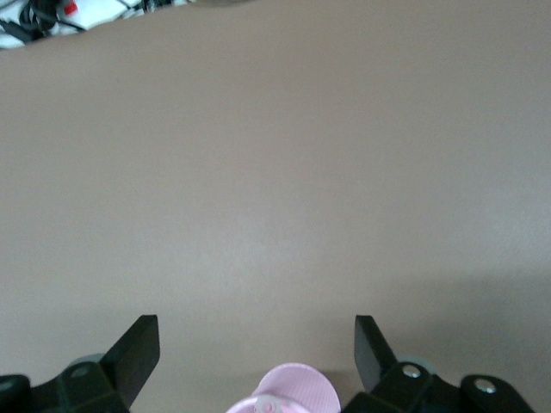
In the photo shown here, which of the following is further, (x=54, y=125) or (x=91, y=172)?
(x=54, y=125)

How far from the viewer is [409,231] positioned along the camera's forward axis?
0.319 metres

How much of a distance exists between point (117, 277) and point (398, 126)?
1.148ft

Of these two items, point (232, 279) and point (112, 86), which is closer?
point (232, 279)

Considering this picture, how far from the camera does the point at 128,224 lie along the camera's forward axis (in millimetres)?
390

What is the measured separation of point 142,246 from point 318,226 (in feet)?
0.665

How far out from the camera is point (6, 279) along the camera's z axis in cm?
41.4

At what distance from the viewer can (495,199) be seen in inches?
12.11

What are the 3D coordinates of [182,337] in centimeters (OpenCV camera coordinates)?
(-10.0, 13.5, 35.0)

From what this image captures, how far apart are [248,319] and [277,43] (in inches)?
12.35

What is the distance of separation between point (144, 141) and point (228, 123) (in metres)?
0.110

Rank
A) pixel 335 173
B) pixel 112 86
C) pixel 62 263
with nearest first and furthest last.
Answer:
pixel 335 173 → pixel 62 263 → pixel 112 86

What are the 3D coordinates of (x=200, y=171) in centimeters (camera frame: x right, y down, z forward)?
(-8.9, -4.4, 38.2)

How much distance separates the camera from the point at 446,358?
293mm

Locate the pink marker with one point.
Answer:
[269, 403]

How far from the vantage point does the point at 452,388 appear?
0.337ft

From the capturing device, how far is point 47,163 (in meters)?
0.435

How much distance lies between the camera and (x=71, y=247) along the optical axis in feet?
1.320
